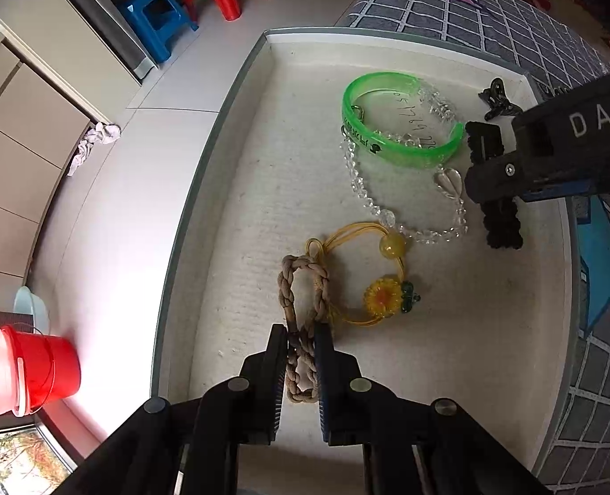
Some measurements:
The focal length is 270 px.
### In terms of depth, which comes first from the camera: the spot at (138, 384) or the spot at (220, 51)?
A) the spot at (220, 51)
B) the spot at (138, 384)
B)

### Judging by depth only, is the spot at (78, 366) nearer to the viewer than the spot at (381, 442)?
A) Yes
B) No
B)

### Determine whether the spot at (390, 236) is positioned at a distance of less than 320 mm from the camera.
A) No
B) Yes
B)

